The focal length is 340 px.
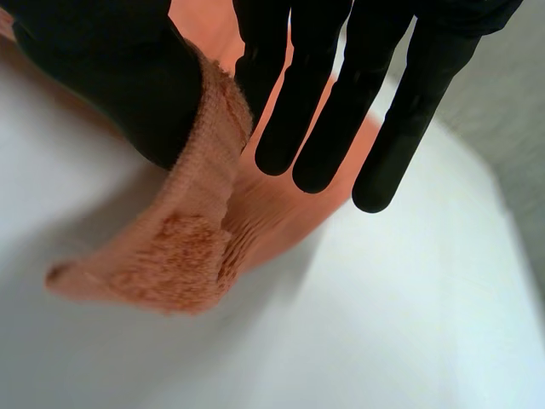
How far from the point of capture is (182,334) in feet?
0.446

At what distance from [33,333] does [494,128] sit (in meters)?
0.698

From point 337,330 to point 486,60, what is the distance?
1.879ft

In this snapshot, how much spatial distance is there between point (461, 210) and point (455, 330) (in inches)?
7.58

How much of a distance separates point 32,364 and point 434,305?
237 millimetres

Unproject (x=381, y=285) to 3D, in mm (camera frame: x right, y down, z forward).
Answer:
(74, 56, 222)

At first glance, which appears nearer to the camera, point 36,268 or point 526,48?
point 36,268

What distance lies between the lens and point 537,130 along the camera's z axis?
0.566 meters

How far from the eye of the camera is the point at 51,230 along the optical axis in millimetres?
131

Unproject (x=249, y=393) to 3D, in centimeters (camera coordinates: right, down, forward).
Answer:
(-0.8, 7.9, 13.7)

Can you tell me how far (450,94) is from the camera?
589 millimetres

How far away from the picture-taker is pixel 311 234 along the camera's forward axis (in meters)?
0.212

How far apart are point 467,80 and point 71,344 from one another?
2.175 feet

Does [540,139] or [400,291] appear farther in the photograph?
[540,139]

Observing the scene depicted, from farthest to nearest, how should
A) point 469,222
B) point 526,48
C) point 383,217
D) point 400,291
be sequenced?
point 526,48, point 469,222, point 383,217, point 400,291

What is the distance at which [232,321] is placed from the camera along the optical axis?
0.151 m

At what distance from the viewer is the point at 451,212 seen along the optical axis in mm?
360

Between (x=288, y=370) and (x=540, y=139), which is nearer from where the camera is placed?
(x=288, y=370)

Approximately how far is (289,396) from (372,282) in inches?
3.96

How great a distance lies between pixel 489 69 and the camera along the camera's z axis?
55.1cm

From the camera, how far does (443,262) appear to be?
283mm

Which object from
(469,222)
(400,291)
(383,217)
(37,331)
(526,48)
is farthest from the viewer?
(526,48)

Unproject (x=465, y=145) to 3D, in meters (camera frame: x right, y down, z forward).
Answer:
(0.365, -0.105, 0.621)
